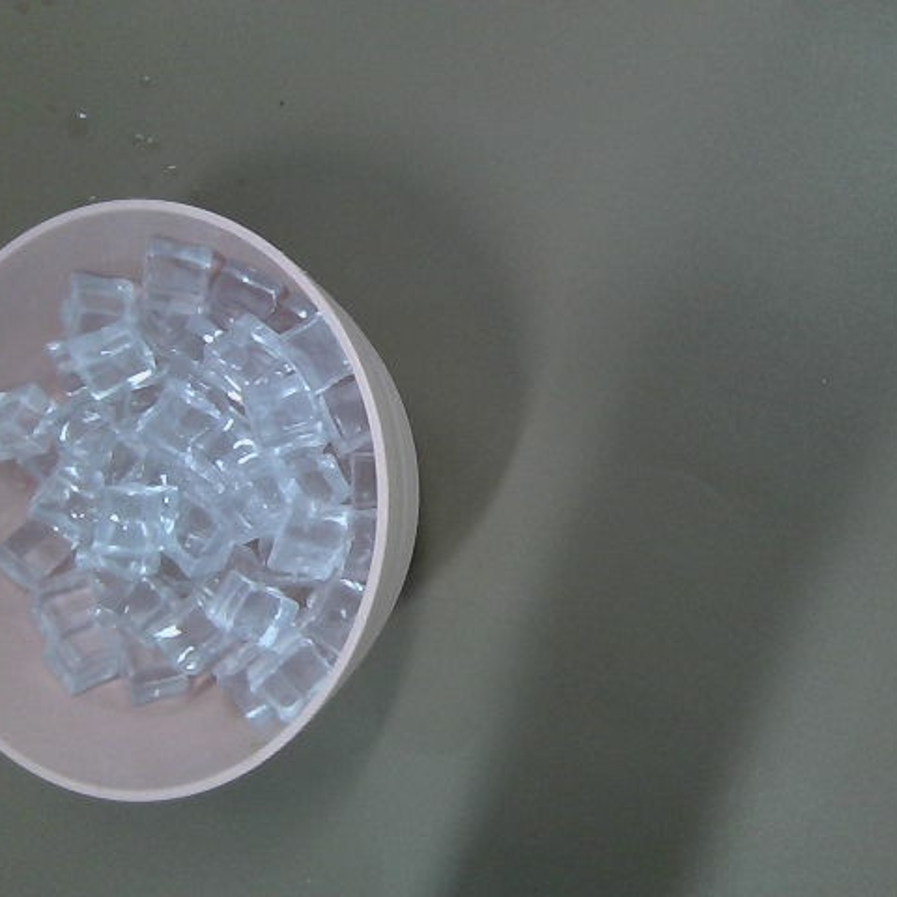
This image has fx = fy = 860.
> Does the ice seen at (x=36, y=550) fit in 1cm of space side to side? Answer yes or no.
No.
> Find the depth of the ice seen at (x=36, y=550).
It's roughly 0.338m from the lens.
